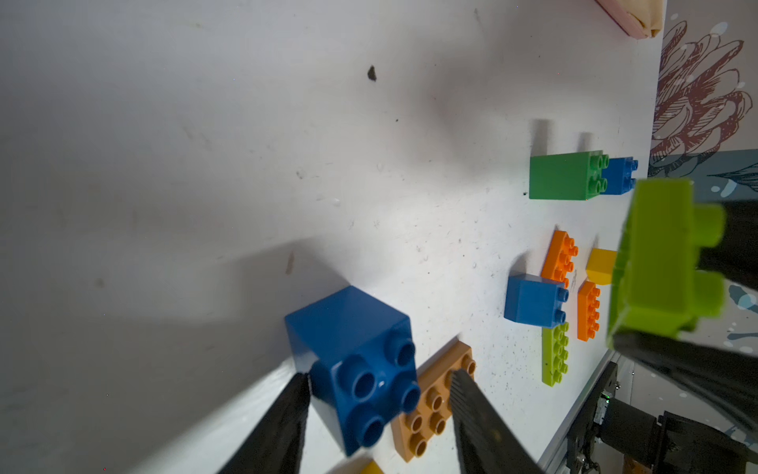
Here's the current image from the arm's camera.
Query: Can you confirm the brown brick at pixel column 430, row 406 lies to the right of the end effector?
Result: yes
Query: left/right + up/down from the gripper axis to the small blue brick at pixel column 348, row 328
Measure in cm.
Result: left: 1.0 and up: 2.1
Query: how far till the fingertips are even with the brown brick at pixel column 430, row 406
Measure in cm. Number only.
Result: 2.7
Query: What's the range from the camera to the small blue brick at pixel column 348, row 328 (cm)? Number only.
Result: 8.9
